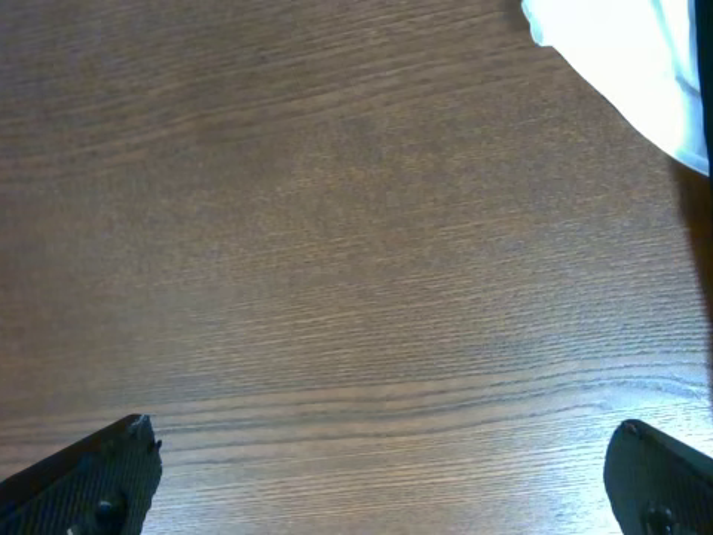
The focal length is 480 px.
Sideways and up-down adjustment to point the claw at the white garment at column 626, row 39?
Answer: Right: 11.5 centimeters, up: 7.5 centimeters
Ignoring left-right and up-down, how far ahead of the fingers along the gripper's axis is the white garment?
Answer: 18.1 centimeters
